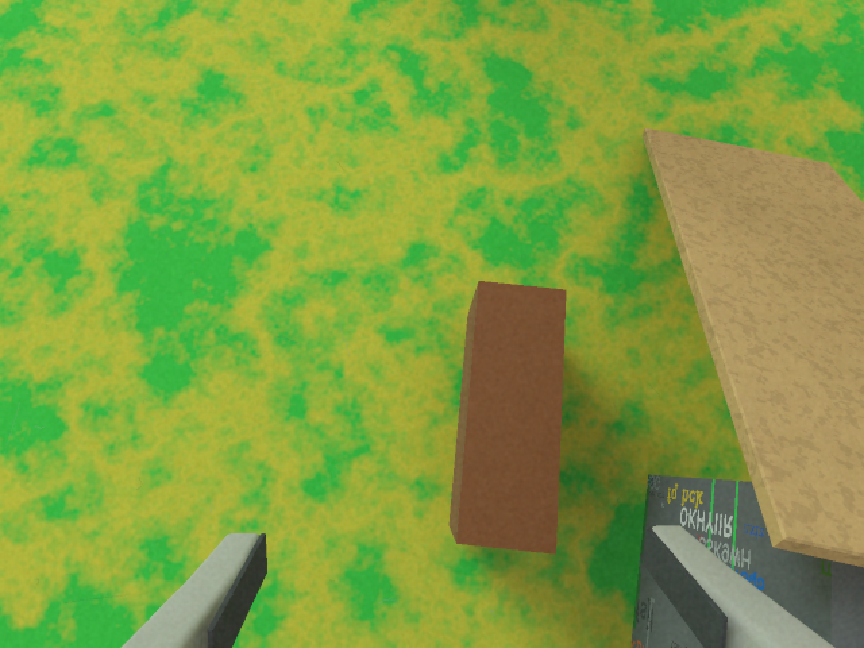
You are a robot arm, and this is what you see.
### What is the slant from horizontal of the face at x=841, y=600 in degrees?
0°

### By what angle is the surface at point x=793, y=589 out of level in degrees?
90°

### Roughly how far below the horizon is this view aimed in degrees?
75°

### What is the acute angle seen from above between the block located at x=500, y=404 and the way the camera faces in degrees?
2°

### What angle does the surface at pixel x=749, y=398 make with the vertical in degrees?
58°

